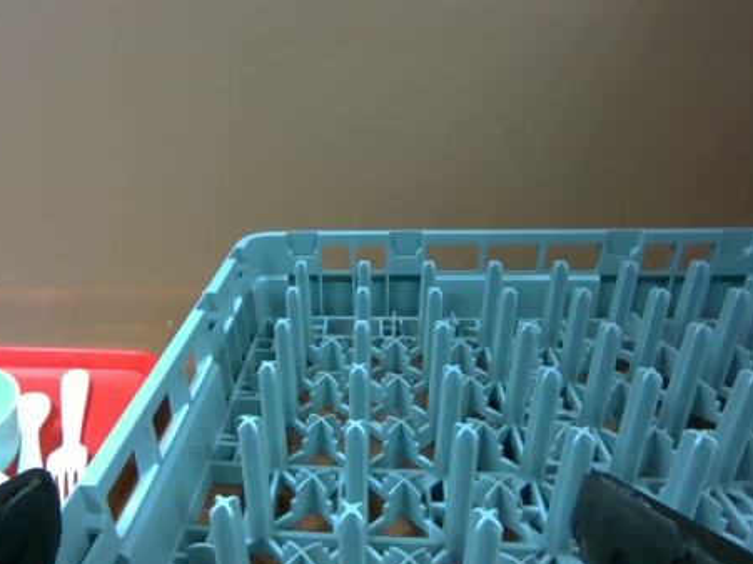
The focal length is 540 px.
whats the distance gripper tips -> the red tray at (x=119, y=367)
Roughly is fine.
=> 43 cm
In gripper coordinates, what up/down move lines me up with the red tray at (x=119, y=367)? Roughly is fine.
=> down: 18 cm
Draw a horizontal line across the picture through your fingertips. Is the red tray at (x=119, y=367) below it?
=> no
